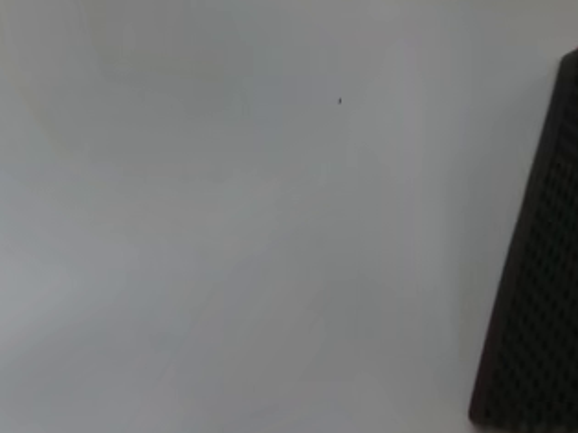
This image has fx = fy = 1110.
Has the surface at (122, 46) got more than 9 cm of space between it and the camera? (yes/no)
yes
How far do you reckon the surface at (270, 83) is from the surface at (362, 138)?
roughly 1.9 cm
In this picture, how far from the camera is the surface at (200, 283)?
roughly 18.8 cm
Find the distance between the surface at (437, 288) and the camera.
roughly 20.0 cm
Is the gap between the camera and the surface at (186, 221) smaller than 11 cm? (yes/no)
no
